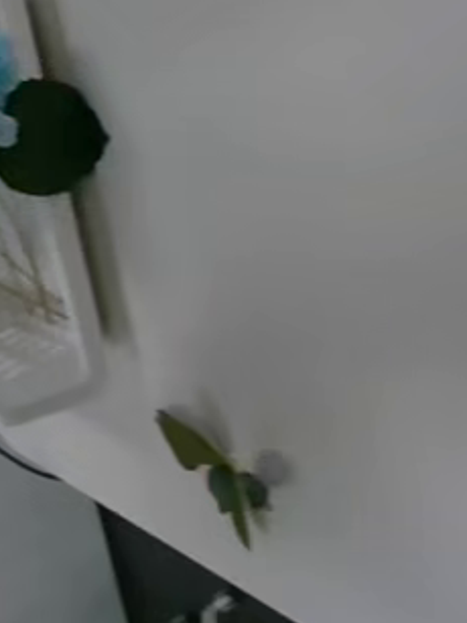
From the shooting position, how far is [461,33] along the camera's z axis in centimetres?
33.2

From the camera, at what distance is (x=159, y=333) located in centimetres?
62.0

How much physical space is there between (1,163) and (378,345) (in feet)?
1.00

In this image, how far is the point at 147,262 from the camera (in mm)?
596

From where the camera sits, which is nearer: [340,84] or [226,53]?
[340,84]

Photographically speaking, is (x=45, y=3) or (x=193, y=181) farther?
(x=45, y=3)

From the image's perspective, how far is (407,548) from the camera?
48.1cm

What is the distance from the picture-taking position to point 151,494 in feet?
2.41

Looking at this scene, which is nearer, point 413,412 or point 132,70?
point 413,412

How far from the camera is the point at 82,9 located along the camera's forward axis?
545 millimetres

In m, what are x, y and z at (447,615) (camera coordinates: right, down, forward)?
(0.121, 0.173, 0.475)

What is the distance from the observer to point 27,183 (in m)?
0.57

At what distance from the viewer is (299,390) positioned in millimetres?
506

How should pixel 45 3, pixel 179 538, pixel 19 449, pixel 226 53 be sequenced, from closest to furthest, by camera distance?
pixel 226 53, pixel 45 3, pixel 179 538, pixel 19 449

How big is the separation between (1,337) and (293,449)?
359 mm

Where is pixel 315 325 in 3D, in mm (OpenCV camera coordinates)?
(47, 8, 473)

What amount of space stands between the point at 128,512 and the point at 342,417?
0.38m

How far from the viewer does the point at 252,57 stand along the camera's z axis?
1.415 feet

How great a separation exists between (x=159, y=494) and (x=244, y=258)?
0.30 meters

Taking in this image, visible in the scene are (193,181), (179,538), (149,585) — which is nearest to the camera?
(193,181)

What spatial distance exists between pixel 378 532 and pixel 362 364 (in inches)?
4.47

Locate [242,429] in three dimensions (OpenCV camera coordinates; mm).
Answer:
(6, 83, 576)

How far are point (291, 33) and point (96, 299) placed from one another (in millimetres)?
341
